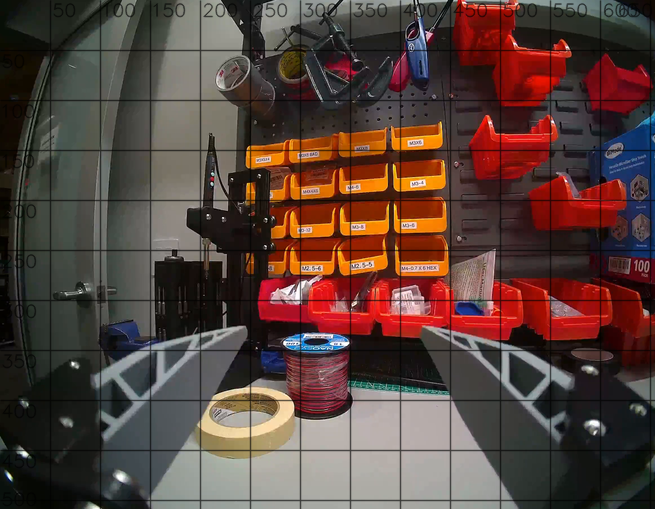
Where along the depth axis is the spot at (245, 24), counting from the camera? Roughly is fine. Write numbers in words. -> Six hundred fifty-nine millimetres
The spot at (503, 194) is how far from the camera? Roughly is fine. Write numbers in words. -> Five hundred seven millimetres
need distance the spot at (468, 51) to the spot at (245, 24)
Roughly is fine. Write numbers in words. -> Five hundred eighty-five millimetres
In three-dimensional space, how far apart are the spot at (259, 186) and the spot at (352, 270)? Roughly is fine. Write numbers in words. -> Two hundred thirty-three millimetres
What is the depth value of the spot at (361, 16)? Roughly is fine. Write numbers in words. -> Seven hundred three millimetres
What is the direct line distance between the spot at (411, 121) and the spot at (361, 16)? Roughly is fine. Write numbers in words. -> Four hundred forty-one millimetres
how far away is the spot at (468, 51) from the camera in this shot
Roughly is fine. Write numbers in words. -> Four hundred sixty-six millimetres
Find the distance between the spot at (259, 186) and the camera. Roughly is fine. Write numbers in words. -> Five hundred eight millimetres
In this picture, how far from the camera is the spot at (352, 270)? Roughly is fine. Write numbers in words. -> Five hundred five millimetres
